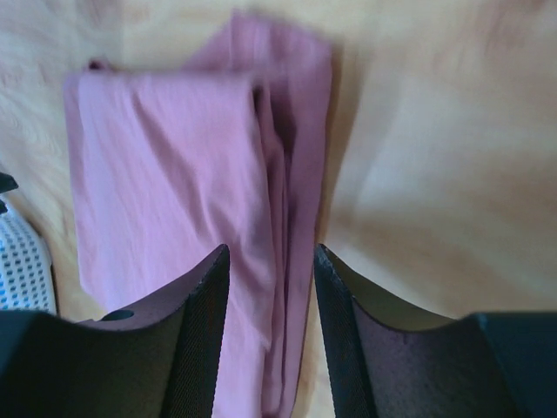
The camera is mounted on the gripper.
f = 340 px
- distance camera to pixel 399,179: 133 mm
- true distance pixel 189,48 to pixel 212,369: 180 mm
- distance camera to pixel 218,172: 173 mm
